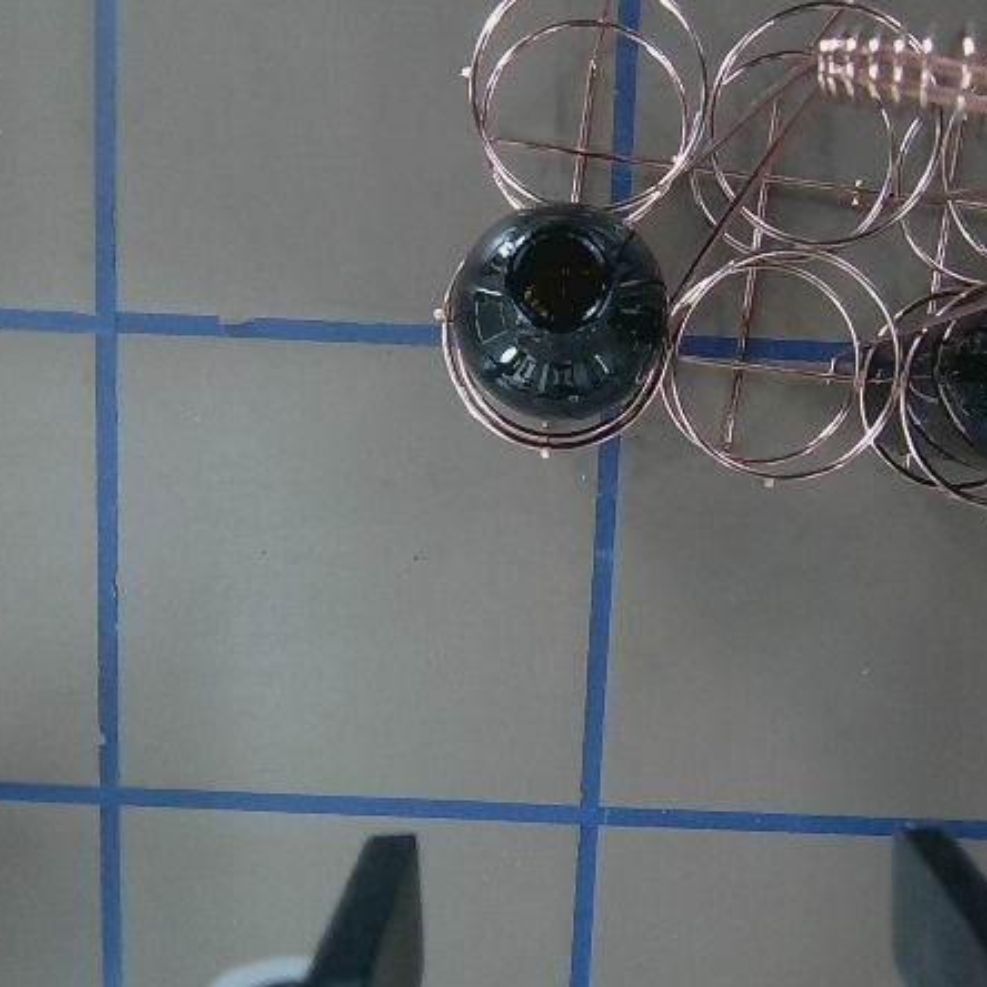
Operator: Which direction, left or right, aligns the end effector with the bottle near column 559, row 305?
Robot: left
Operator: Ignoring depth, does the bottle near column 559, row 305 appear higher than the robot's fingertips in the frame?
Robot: yes
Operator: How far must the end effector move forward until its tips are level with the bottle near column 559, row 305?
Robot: 9.1 centimeters
